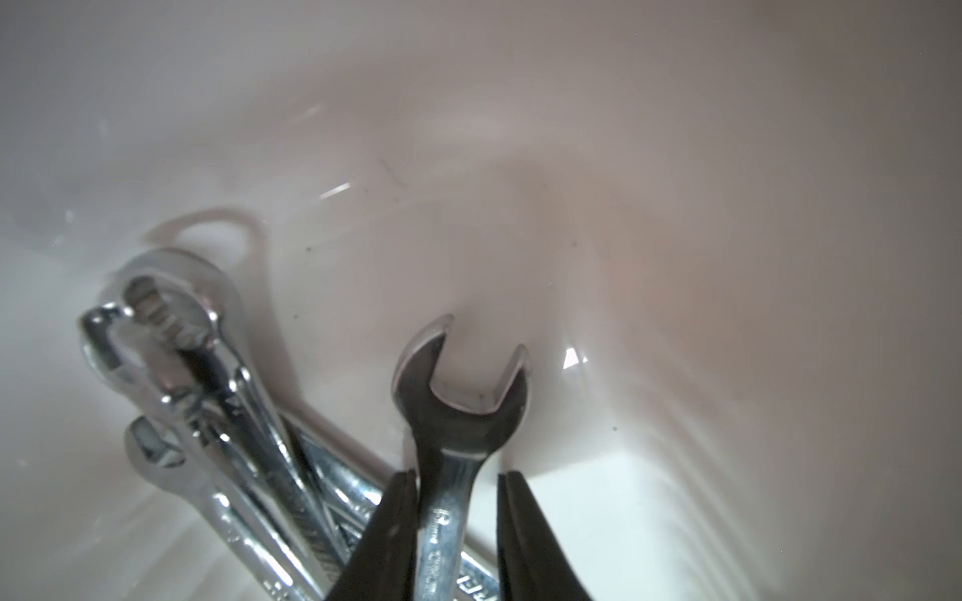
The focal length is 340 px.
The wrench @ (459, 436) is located 0.022 m from the end effector's fingertips.
